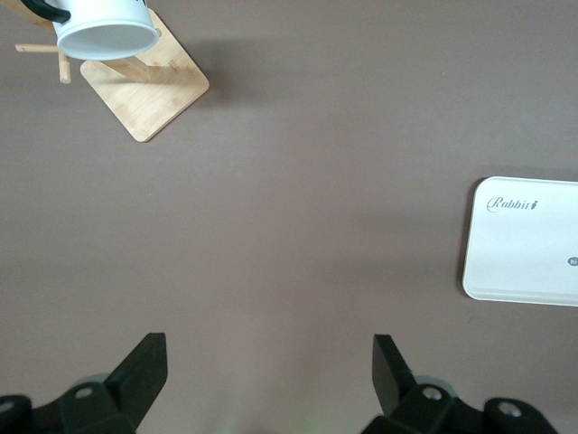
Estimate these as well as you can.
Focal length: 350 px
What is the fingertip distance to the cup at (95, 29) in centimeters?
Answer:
32 cm.
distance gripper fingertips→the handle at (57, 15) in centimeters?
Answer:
33 cm.
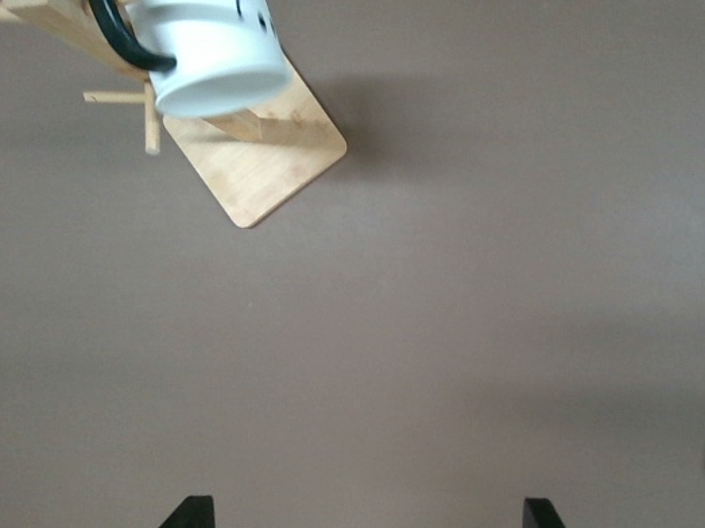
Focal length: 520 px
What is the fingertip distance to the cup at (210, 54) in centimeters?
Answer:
29 cm.
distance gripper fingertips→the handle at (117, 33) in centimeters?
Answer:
30 cm.
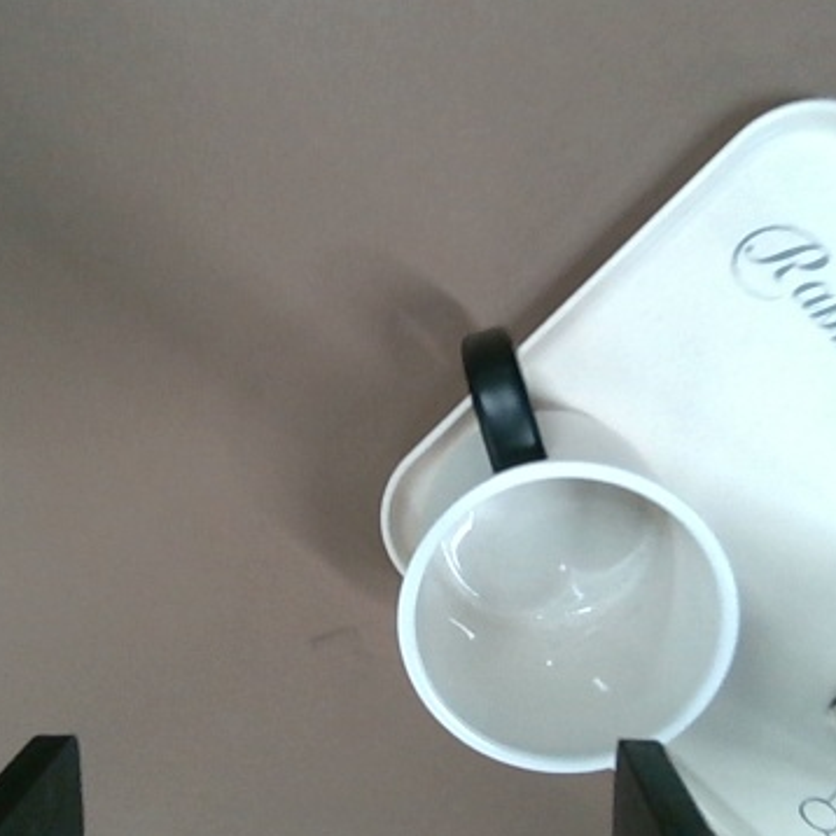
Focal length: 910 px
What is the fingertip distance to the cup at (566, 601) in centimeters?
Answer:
19 cm.
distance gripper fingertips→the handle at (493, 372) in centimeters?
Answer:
12 cm.
